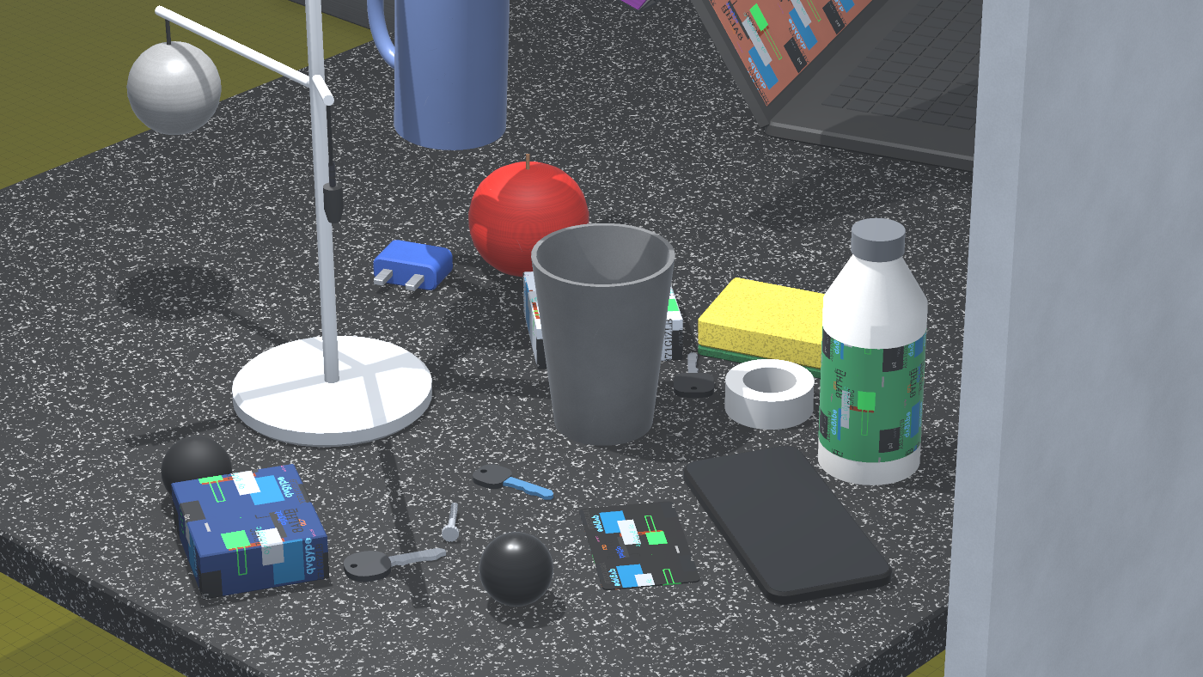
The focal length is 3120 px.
The ball located at (194, 460) sits 5.7 feet from the camera.
The z-distance from the camera to the key located at (383, 564) is 5.6 feet.
The image puts the point at (546, 274) at a depth of 5.8 feet.
The point at (383, 402) is at a depth of 6.1 feet.
From the lens, the point at (869, 214) is about 6.9 feet away.
The ball located at (194, 460) and the point at (531, 331) sit about 0.9 feet from each other.
